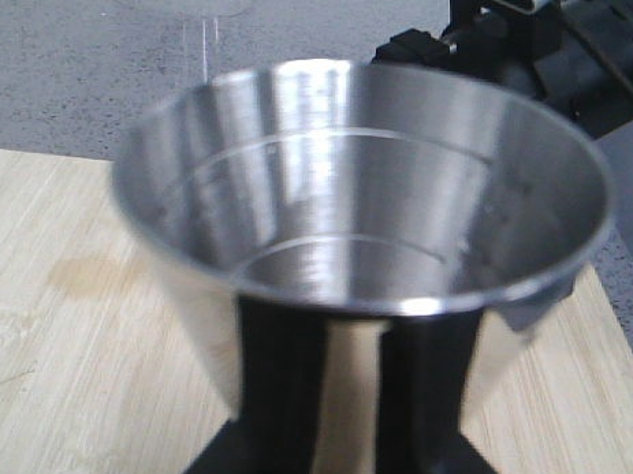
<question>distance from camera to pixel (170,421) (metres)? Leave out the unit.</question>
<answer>0.194</answer>
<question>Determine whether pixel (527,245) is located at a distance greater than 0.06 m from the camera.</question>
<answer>yes</answer>
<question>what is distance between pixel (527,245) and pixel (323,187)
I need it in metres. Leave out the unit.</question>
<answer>0.035</answer>
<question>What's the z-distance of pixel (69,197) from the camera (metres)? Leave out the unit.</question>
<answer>0.272</answer>
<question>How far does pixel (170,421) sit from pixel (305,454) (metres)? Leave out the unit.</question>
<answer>0.128</answer>
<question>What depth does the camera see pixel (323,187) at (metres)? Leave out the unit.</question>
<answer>0.115</answer>
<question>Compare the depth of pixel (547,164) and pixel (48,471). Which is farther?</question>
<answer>pixel (48,471)</answer>
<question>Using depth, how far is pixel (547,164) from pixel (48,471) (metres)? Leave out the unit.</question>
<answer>0.149</answer>
